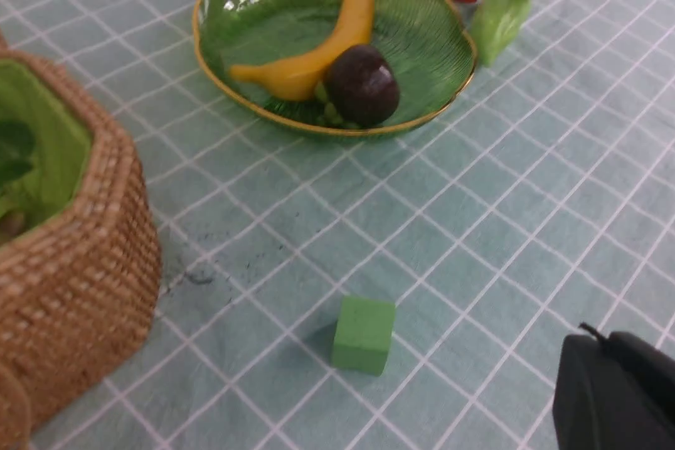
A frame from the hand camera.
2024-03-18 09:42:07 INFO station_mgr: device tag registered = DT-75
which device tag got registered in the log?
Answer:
the device tag registered was DT-75.
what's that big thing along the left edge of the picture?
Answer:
a brown woven basket
Any idea how wide the green cube near x=363, y=343 is (cm)?
Answer:
3.6 centimetres.
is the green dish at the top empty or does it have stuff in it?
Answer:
it has stuff in it, including a yellow banana-shaped item and a dark purple one.
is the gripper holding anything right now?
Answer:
no, it doesn't look like it's holding or touching anything.
